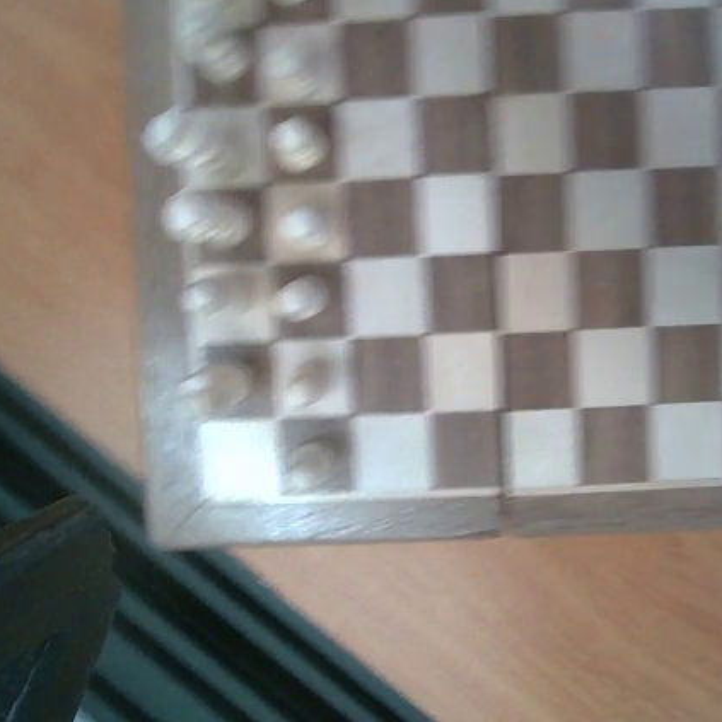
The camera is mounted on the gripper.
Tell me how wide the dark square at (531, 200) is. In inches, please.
Roughly 0.9 in
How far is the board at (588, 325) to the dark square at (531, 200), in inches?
Roughly 2.1 in
